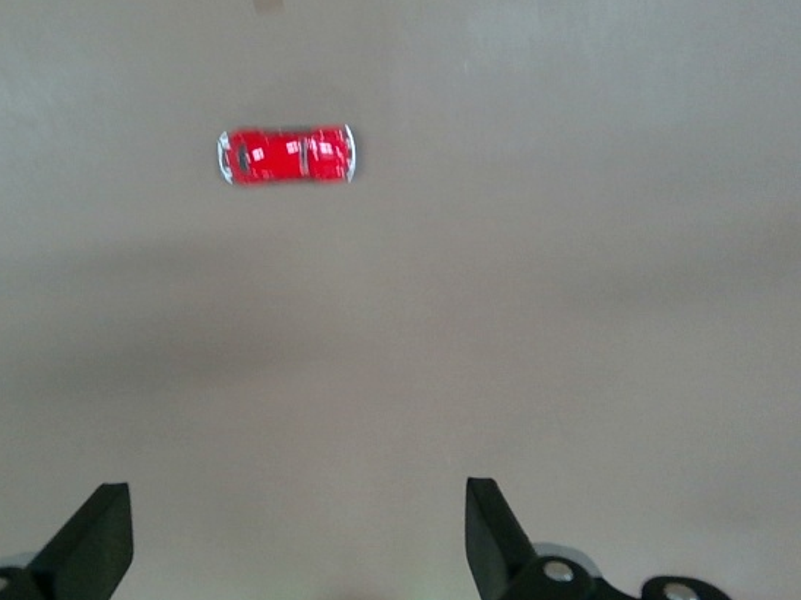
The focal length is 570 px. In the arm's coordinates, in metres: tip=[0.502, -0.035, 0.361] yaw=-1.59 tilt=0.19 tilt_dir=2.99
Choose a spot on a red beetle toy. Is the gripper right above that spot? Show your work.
Red beetle toy: pixel (287, 156)
Going straight down, the gripper lands at: (336, 236)
Offset right in the picture: about -0.040 m
Offset up in the picture: about 0.072 m
Picture right, in the arm's axes = (cos(yaw), sin(yaw)) = (cos(-1.59), sin(-1.59)) = (-0.019, -1.000)
Picture up, in the arm's axes = (-sin(yaw), cos(yaw)) = (1.000, -0.019)
Move = offset right * picture right + offset up * picture up = -0.040 * (-0.019, -1.000) + 0.072 * (1.000, -0.019) = (0.073, 0.039) m
Target = tip + move = (0.502, -0.035) + (0.073, 0.039) = (0.575, 0.004) m
Distance to move = sqrt(0.073^2 + 0.039^2) = 0.083 m
Lined up (within 0.02 m)? 0.083 >= 0.02, so no
